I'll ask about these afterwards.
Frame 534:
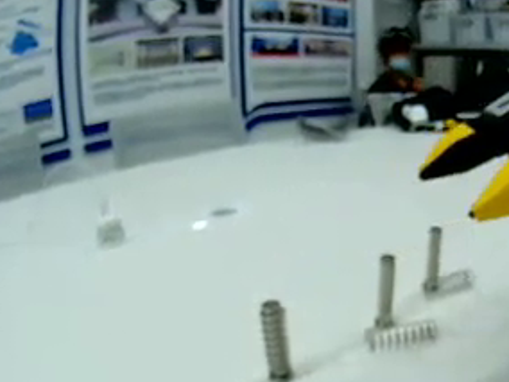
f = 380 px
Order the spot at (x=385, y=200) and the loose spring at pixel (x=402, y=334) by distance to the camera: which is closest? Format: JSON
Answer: {"result": "loose spring at pixel (x=402, y=334)"}
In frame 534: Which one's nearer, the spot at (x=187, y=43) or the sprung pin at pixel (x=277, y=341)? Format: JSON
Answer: {"result": "sprung pin at pixel (x=277, y=341)"}
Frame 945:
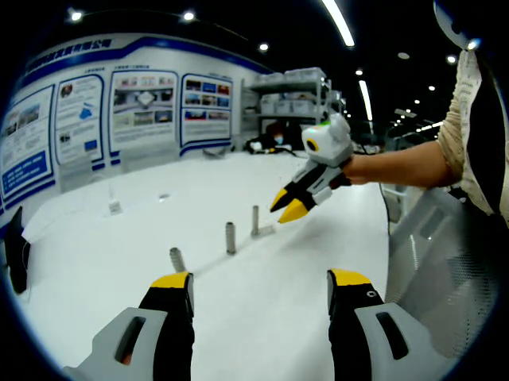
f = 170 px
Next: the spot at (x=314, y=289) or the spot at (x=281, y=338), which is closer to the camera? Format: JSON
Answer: {"result": "spot at (x=281, y=338)"}
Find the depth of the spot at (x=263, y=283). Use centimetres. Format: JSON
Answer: {"result_cm": 21}
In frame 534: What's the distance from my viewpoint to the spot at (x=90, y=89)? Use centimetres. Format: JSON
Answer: {"result_cm": 194}
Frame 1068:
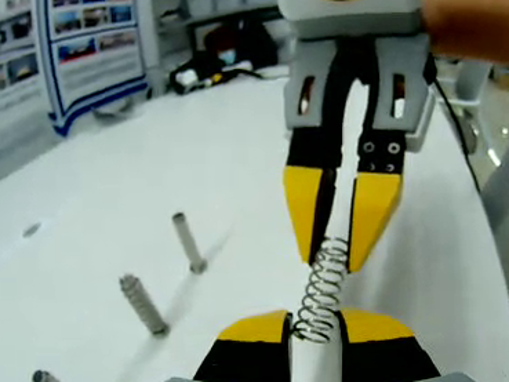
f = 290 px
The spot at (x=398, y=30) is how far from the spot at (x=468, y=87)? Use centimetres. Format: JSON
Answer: {"result_cm": 113}
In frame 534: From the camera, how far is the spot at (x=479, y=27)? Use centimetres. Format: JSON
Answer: {"result_cm": 218}
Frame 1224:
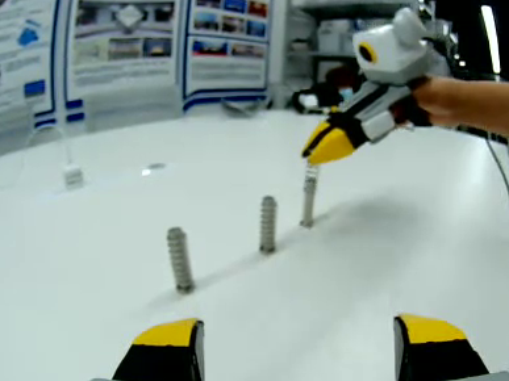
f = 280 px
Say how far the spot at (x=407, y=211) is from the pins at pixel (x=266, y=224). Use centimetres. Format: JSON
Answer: {"result_cm": 23}
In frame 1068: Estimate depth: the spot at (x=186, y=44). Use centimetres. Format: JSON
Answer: {"result_cm": 289}
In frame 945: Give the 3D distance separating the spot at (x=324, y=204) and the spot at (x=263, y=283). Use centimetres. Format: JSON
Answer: {"result_cm": 33}
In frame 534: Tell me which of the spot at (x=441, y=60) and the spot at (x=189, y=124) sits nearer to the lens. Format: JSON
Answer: {"result": "spot at (x=189, y=124)"}
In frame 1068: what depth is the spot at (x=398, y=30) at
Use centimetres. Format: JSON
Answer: {"result_cm": 13}
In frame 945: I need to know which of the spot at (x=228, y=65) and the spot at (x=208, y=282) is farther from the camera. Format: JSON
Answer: {"result": "spot at (x=228, y=65)"}
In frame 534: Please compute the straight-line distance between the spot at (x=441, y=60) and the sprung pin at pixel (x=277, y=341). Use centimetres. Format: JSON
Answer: {"result_cm": 338}
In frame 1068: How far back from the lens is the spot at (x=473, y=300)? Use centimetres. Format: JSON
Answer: {"result_cm": 16}
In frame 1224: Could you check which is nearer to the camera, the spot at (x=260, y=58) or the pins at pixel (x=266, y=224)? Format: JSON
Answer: {"result": "pins at pixel (x=266, y=224)"}
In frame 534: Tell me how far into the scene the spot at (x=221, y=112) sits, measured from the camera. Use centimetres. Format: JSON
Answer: {"result_cm": 120}
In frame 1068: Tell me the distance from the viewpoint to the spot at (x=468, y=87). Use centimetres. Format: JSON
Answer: {"result_cm": 89}
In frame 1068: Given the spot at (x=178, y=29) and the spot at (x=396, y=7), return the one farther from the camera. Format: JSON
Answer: {"result": "spot at (x=178, y=29)"}
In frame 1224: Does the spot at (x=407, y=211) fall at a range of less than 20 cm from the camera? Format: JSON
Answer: {"result": false}
